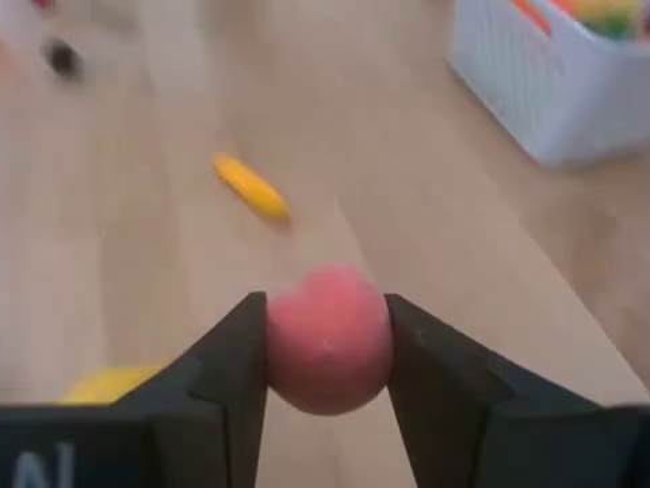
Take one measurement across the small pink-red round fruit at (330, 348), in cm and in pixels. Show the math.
Physical size ~ 3.5 cm
Edge pixels: (330, 266), (330, 415)
Size in pixels = 415 - 266 = 149 px
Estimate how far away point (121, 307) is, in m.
0.238
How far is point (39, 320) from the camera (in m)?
0.237
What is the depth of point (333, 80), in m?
0.333
